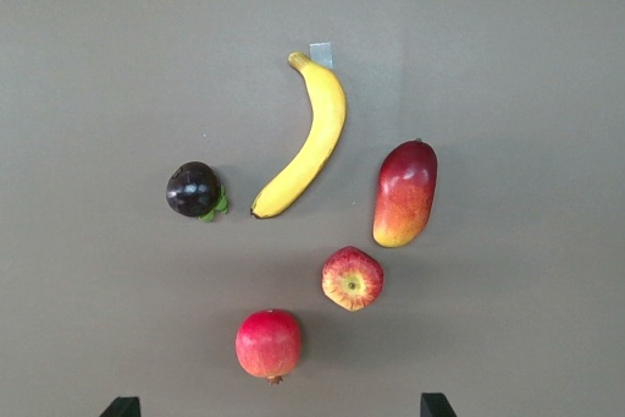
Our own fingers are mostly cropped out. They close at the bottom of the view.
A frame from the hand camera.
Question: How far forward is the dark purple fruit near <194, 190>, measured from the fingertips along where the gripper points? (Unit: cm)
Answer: Around 36.1 cm.

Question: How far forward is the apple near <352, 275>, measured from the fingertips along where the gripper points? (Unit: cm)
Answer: Around 35.3 cm.

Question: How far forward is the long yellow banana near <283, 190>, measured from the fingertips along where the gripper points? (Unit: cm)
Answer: Around 37.3 cm.

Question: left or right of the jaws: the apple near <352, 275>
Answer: Right.

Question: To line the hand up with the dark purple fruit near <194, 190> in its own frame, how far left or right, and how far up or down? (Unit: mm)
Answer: 121 mm left and 71 mm up.

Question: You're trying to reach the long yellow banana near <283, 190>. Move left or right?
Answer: Left.

